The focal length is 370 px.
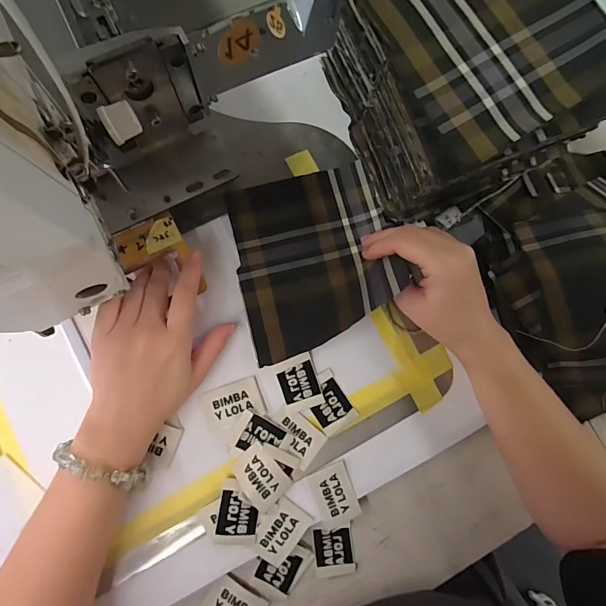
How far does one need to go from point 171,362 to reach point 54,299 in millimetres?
96

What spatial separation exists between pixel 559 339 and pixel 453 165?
0.19m

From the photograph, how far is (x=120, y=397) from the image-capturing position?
0.880 feet

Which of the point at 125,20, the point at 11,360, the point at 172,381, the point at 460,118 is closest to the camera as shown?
the point at 460,118

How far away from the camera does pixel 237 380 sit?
0.32 m

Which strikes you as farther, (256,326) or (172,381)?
(256,326)

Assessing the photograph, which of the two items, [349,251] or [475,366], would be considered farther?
[349,251]

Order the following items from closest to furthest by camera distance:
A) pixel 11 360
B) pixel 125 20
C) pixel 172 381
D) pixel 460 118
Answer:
1. pixel 460 118
2. pixel 172 381
3. pixel 11 360
4. pixel 125 20

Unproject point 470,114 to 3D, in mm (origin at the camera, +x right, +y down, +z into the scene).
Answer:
(109, -124, 240)

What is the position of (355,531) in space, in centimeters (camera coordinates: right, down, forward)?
(4.7, 20.4, 32.8)

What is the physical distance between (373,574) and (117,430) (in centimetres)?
25.1

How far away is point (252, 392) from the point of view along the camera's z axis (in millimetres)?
319

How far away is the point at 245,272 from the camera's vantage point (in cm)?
33.4

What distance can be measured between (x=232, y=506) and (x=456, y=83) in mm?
355

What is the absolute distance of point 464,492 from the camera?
13.28 inches

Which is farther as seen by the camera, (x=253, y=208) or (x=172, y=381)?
(x=253, y=208)

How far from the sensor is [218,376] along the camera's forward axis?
1.054ft

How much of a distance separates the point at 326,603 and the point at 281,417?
6.45 inches

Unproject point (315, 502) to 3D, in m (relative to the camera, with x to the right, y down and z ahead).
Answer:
(0.010, 0.169, 0.310)

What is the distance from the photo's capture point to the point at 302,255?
34.0 cm

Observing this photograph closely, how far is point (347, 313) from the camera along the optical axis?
310 millimetres

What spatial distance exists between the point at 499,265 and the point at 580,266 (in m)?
0.06

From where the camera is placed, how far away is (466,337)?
0.29 meters
